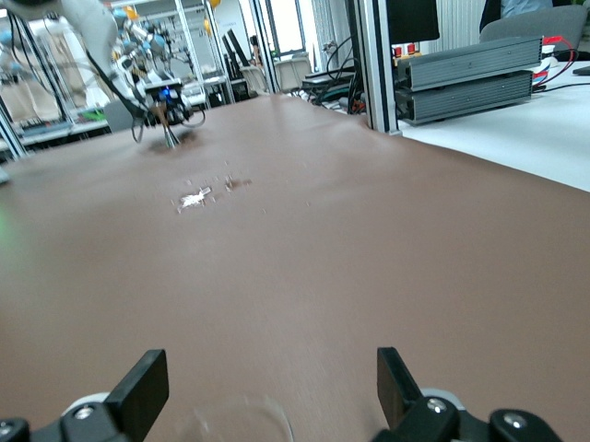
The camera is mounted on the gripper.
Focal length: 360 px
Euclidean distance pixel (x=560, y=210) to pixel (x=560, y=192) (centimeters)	3.8
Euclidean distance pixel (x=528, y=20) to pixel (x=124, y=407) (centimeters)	212.6
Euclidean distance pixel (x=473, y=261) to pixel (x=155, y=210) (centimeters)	44.9
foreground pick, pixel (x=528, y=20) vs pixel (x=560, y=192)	pixel (x=560, y=192)
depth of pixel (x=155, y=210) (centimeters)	54.9
